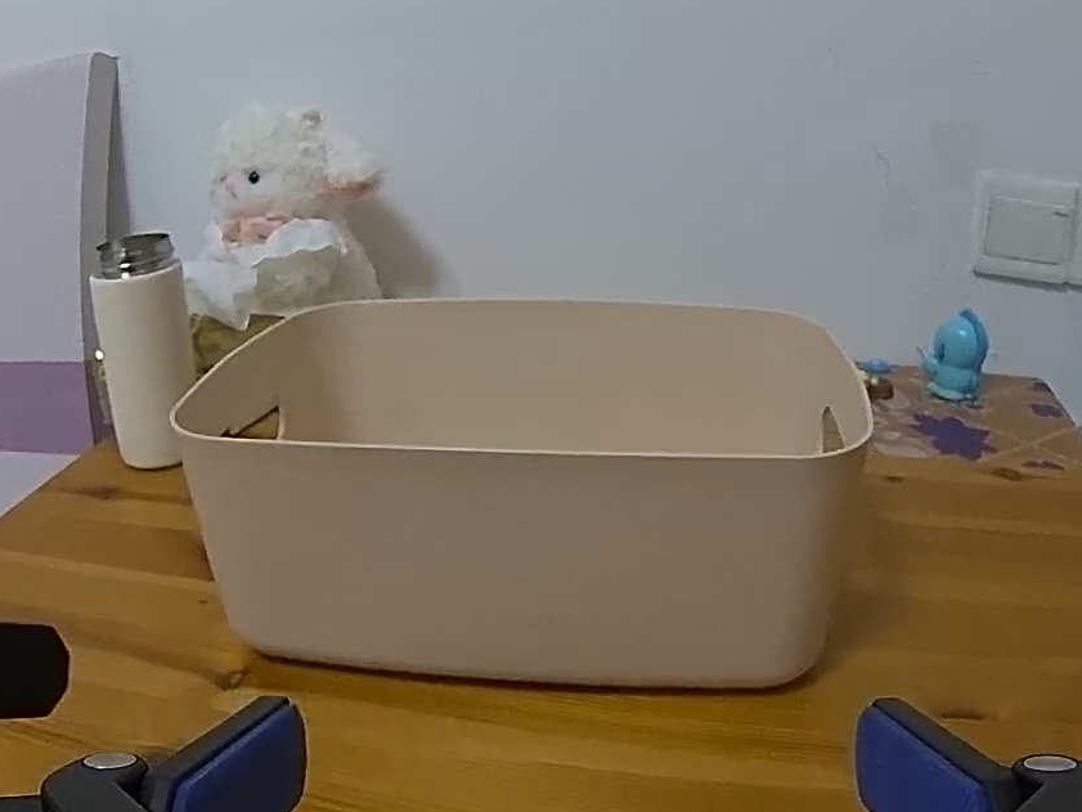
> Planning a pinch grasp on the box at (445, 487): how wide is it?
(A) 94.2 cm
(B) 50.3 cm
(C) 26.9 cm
(C) 26.9 cm
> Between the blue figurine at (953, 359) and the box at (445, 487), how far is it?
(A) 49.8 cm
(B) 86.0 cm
(A) 49.8 cm
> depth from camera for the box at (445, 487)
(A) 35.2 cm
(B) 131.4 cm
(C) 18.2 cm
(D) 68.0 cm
(A) 35.2 cm
